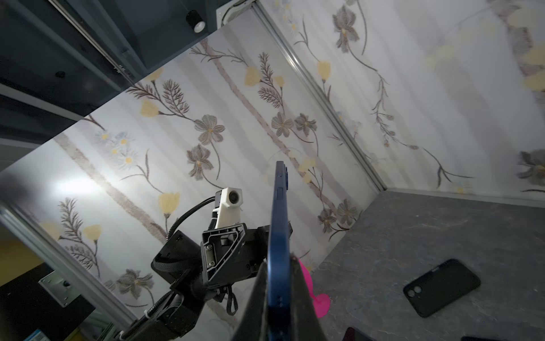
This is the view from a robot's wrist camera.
From the viewpoint of this photo, point <433, 114> is 21.9 inches away.
Of point <262, 283> and point <490, 92>, the one farther from the camera is point <490, 92>.
The distance of point <433, 114> from point <262, 283> is about 26.8 inches.
